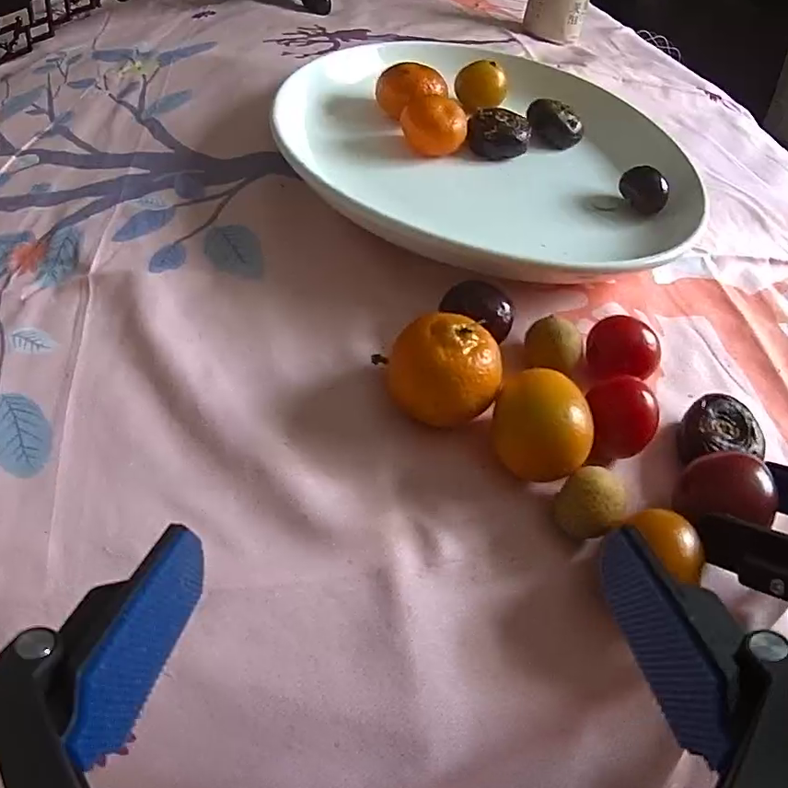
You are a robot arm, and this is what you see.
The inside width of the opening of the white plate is 0.25 m.
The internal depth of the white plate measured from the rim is 0.03 m.
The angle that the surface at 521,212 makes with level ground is 0 deg.
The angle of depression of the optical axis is 53 deg.
